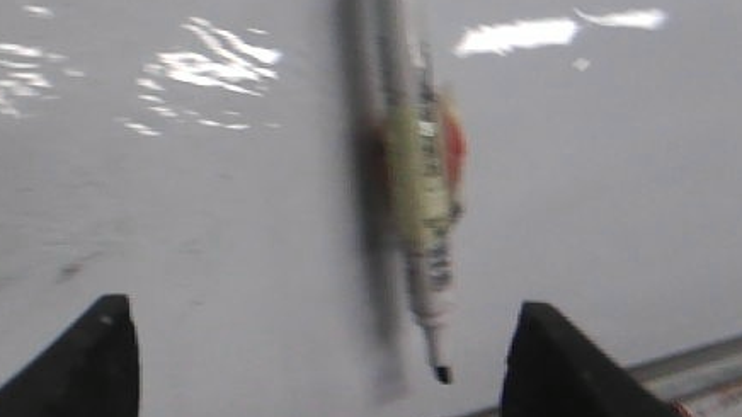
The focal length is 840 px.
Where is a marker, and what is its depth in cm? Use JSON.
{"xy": [421, 196], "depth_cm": 25.1}
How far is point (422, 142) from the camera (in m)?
0.25
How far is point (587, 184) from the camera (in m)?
0.30
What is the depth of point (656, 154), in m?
0.32
